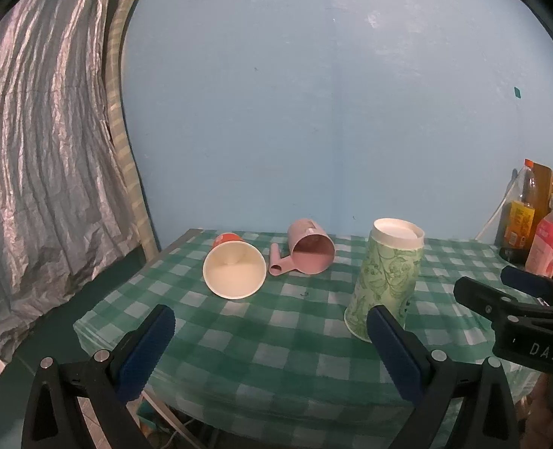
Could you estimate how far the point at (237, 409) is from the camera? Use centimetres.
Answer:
16.0 cm.
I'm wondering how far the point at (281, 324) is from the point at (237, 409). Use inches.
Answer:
The distance is about 4.9 in.
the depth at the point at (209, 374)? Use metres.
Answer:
0.196 m.
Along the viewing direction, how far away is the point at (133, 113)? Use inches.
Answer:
Somewhere near 19.8 in.
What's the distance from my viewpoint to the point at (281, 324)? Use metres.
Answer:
0.271 m, roughly.
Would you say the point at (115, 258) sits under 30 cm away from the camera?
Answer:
No
